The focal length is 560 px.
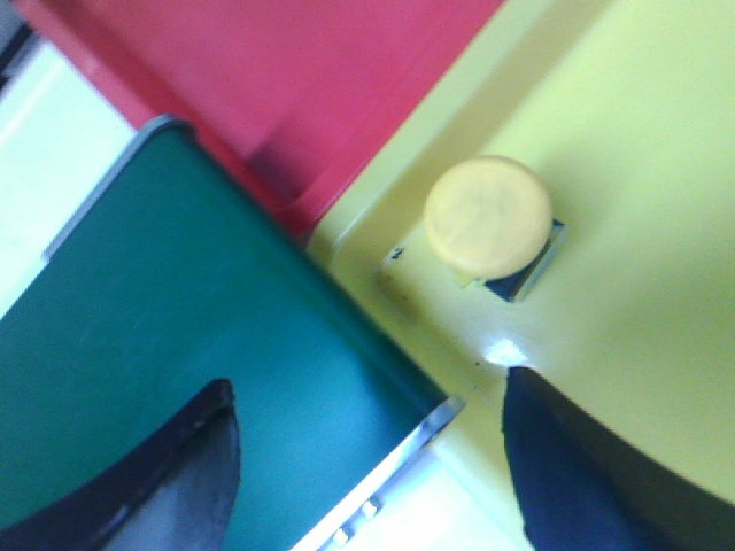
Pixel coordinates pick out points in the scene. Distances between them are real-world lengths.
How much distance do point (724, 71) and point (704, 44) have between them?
14 millimetres

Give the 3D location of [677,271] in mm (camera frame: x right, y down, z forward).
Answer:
(119, 4, 217)

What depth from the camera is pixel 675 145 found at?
0.733ft

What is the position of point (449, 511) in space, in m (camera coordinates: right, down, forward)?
(0.035, 0.103, 0.236)

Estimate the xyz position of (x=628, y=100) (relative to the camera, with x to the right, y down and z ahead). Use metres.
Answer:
(0.107, -0.066, 0.231)

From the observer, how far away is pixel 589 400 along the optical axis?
22.2 centimetres

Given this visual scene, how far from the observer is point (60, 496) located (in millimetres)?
215

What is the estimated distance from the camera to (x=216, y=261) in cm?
20.6

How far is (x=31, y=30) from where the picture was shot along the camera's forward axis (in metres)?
0.35

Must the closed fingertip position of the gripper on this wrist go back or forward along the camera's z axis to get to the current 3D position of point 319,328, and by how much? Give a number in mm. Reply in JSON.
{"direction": "forward", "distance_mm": 74}

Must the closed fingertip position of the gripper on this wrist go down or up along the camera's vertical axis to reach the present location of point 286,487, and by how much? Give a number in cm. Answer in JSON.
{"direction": "down", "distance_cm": 4.2}

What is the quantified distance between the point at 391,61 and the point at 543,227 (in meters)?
0.14

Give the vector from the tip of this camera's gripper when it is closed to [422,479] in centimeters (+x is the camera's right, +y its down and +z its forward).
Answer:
(2.2, 6.0, 12.5)

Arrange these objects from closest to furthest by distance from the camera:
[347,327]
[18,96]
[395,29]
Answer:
[347,327] < [395,29] < [18,96]

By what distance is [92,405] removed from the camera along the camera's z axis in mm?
215

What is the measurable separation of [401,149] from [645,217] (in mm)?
100

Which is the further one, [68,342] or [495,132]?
[495,132]

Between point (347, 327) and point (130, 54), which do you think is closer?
point (347, 327)

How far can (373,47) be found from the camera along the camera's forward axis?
273 millimetres

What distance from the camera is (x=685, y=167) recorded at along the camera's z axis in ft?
0.73

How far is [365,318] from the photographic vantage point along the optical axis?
194 mm

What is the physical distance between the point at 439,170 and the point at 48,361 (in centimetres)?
17.5

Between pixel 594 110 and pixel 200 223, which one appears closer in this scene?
pixel 200 223

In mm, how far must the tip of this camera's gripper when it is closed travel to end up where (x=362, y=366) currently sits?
68

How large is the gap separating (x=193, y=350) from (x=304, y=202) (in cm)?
7.6

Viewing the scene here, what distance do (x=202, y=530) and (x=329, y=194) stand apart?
0.532ft

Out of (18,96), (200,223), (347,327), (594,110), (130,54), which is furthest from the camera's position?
(18,96)
